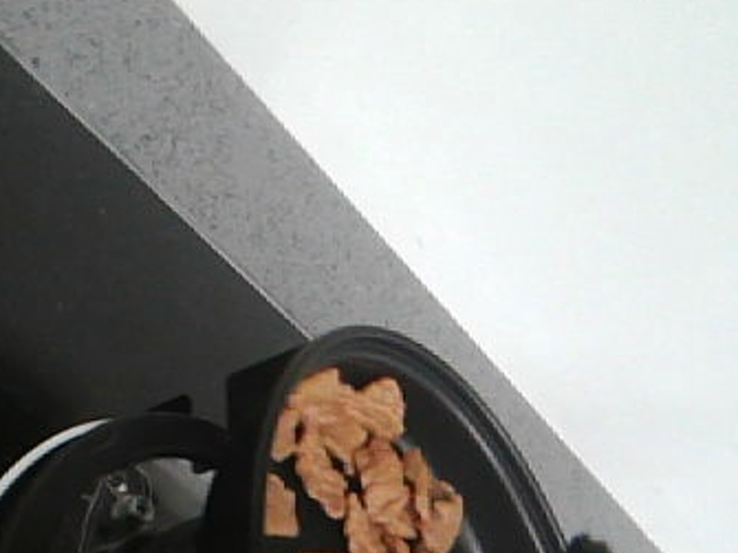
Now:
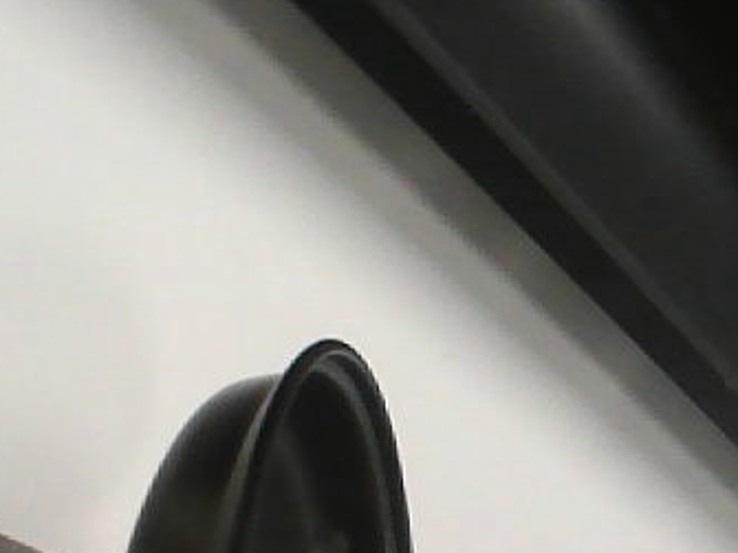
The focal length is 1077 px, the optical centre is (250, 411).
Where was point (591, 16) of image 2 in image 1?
out of view
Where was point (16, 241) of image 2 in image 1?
[670, 18]
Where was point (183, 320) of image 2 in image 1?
out of view
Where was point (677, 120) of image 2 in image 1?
out of view
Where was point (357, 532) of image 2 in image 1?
out of view
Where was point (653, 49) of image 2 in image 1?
out of view
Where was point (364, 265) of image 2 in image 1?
out of view
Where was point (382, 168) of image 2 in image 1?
out of view
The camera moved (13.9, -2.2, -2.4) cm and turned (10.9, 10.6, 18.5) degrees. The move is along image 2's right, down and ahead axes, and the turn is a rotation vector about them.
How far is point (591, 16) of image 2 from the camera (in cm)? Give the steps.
Match in image 1: out of view, so can't triangulate
Depth by eye: about 42.3 cm
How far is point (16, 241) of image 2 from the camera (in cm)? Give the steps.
Match in image 1: (670, 18)
Lens distortion: small
Without the rotation = (670, 18) rotated by (-10.9, -10.6, -18.5) degrees = (341, 176)
Shift in x = 341 - 16 = 325 px
Pixels from centre = 341 - 250 = 91 px
Depth = (focal length * move right - pixels from centre * move ahead) / shift = (1077 * 13.9 - 91 * (-2.4)) / 325 = (14970.3 - (-218.4)) / 325 = 15188.7 / 325 = 46.7 cm
